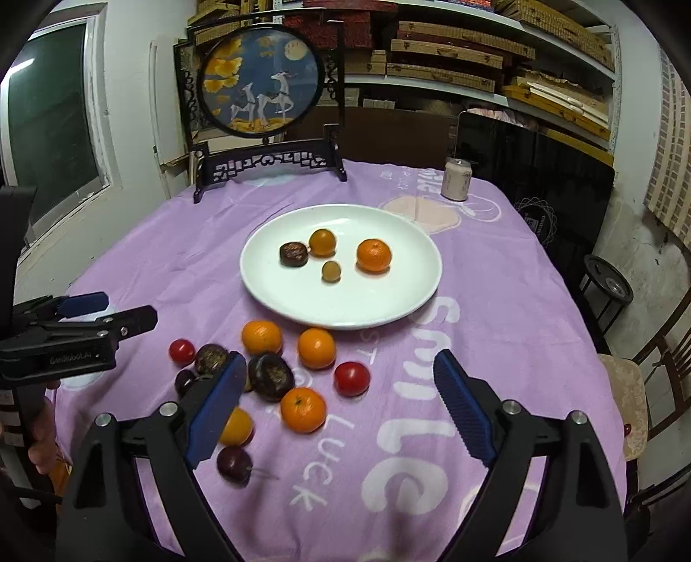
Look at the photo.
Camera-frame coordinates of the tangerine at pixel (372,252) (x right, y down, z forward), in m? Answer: [0.037, -0.036, 0.324]
